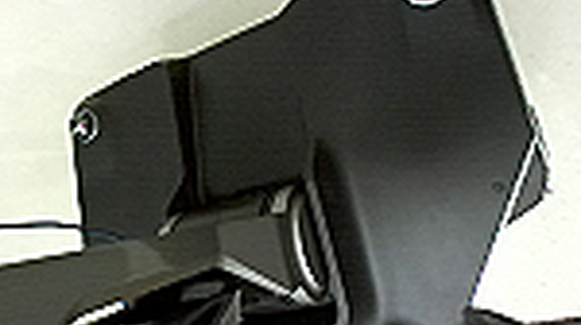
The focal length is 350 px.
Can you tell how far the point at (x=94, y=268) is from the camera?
0.194 m
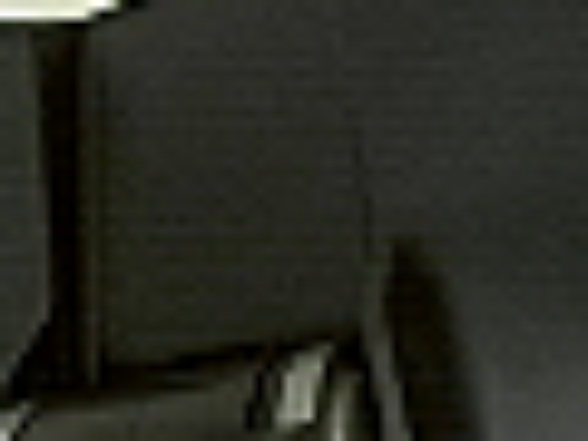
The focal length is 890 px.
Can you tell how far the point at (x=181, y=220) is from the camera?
0.515 m
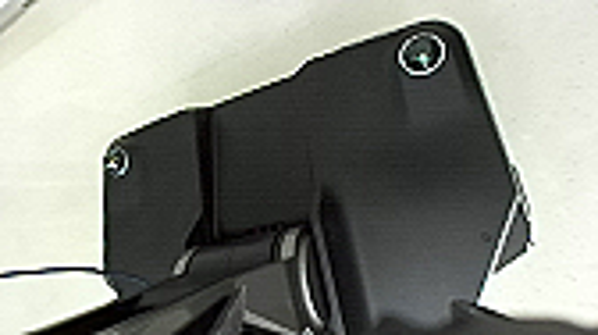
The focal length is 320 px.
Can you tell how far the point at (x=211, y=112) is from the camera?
0.584 m
